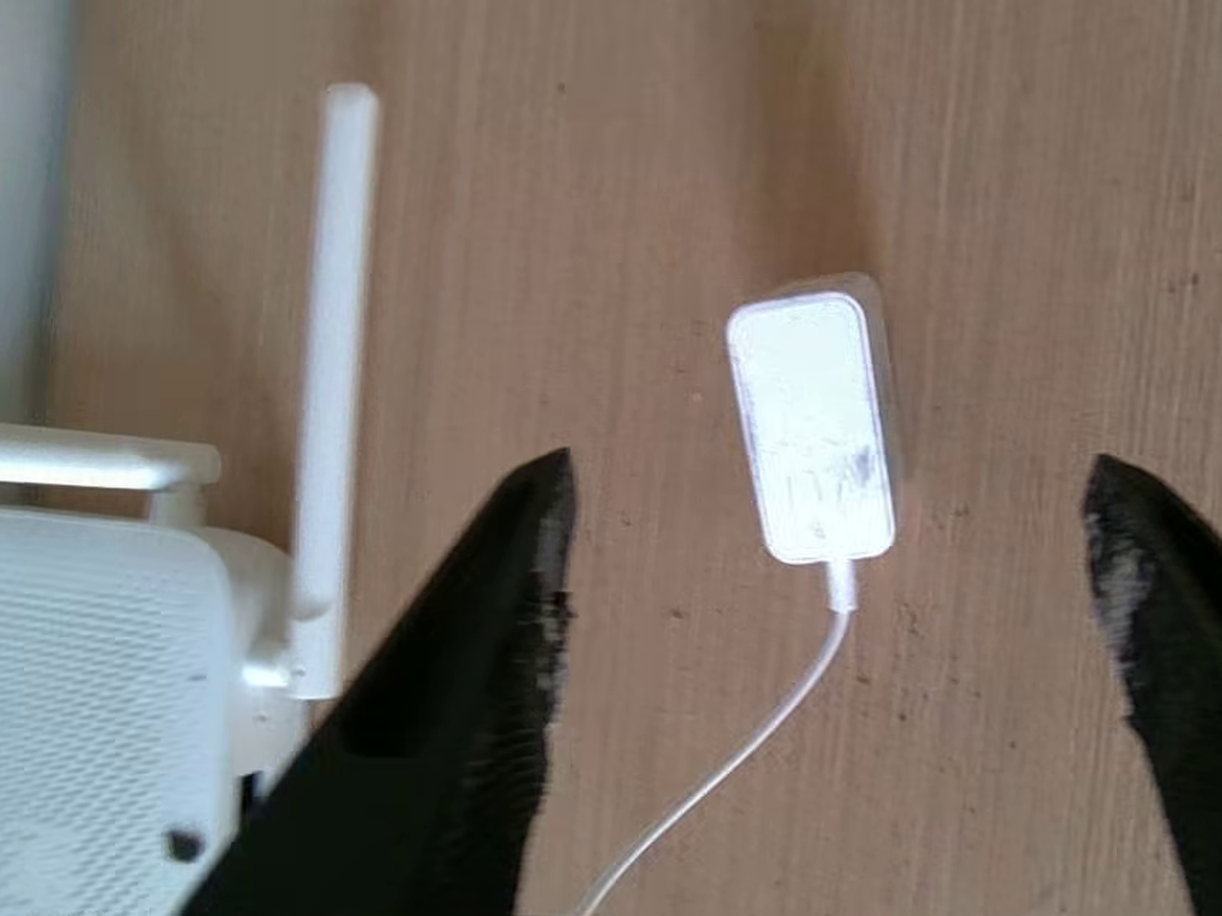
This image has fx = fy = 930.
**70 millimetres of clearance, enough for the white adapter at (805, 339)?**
yes

